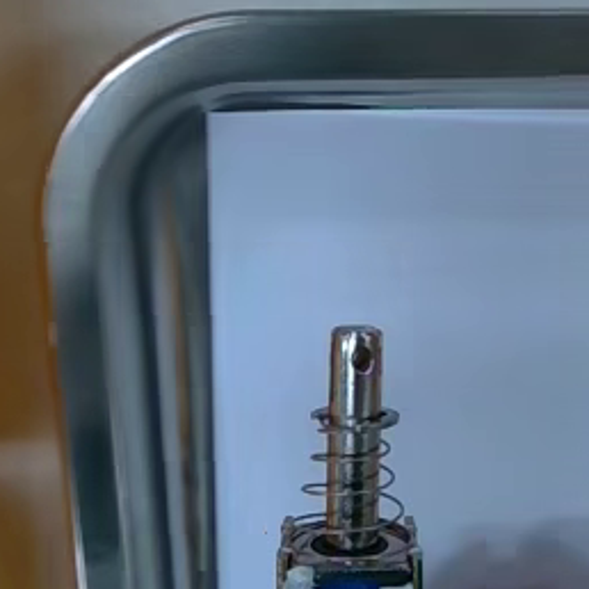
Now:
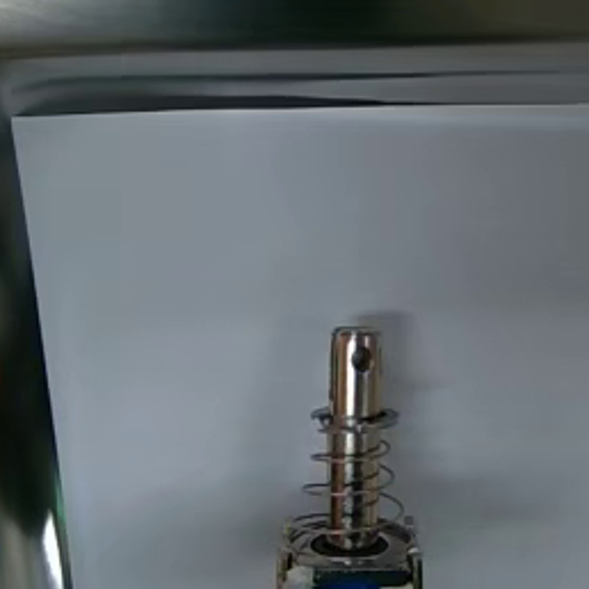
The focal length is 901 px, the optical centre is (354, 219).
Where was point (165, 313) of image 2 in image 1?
[272, 223]
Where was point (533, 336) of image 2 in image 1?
[472, 240]
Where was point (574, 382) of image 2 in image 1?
[496, 267]
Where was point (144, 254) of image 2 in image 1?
[263, 190]
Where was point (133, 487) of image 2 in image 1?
[249, 325]
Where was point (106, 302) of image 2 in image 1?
[240, 216]
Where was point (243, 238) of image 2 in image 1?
[315, 182]
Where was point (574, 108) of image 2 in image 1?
[491, 113]
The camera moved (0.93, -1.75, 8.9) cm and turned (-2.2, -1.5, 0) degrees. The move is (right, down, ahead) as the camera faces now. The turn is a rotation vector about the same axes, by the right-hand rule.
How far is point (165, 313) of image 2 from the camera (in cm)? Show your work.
Same point in image 1: (272, 223)
Lens distortion: small
Without the rotation = (272, 223) rotated by (2.2, 1.5, 0) degrees = (296, 188)
Parallax in x = 296 - 165 = 131 px
Pixels from centre = 296 - 354 = -58 px
Depth = (focal length · move right - pixels from centre · move ahead) / parallax = (901 · 0.93 - (-58) · 8.9) / 131 = (837.93 - (-516.2)) / 131 = 1354.13 / 131 = 10.3 cm
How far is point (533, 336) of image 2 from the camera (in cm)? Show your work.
Same point in image 1: (472, 240)
Lens distortion: small
Without the rotation = (472, 240) rotated by (2.2, 1.5, 0) degrees = (496, 205)
Parallax in y = 205 - 336 = -131 px
Pixels from centre = 205 - 219 = -14 px
Depth = (focal length · move down - pixels from centre · move ahead) / parallax = (901 · (-1.75) - (-14) · 8.9) / (-131) = (-1576.75 - (-124.6)) / (-131) = -1452.15 / (-131) = 11.1 cm
